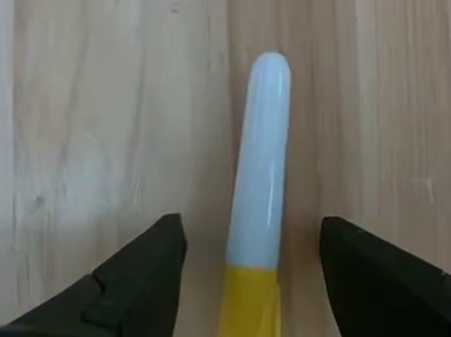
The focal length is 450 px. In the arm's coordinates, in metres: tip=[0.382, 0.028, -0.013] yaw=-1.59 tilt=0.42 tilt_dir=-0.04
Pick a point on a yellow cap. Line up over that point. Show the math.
Yellow cap: pixel (248, 334)
Going straight down, the gripper lands at: (255, 240)
Gap right in the image ≈ -0.003 m
Gap up in the image ≈ -0.020 m
Image right, in the arm's axes = (cos(yaw), sin(yaw)) = (cos(-1.59), sin(-1.59)) = (-0.019, -1.000)
Image up, in the arm's axes = (-sin(yaw), cos(yaw)) = (1.000, -0.019)
Move = gap right × image right + gap up × image up = -0.003 × (-0.019, -1.000) + (-0.020) × (1.000, -0.019) = (-0.020, 0.003) m
Target = tip + move = (0.382, 0.028) + (-0.020, 0.003) = (0.362, 0.031) m
Length of the move = √((-0.020)² + 0.003²) = 0.02022 m
Already lined up (within 0.02 m)? 0.02022 ≥ 0.02, so no
